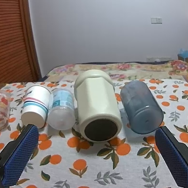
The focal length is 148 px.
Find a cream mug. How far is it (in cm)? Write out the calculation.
Position in the image: (98, 102)
Opposite edges: (77, 109), (117, 101)
Size in the image = sqrt((117 - 77)^2 + (109 - 101)^2) = 41 px
Actual size ≈ 6.9 cm
Distance from the camera = focal length * actual size / size in the image = 148 * 6.9 / 41 = 24.9 cm
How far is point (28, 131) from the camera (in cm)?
9.6
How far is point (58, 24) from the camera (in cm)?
212.3
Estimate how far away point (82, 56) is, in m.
2.295
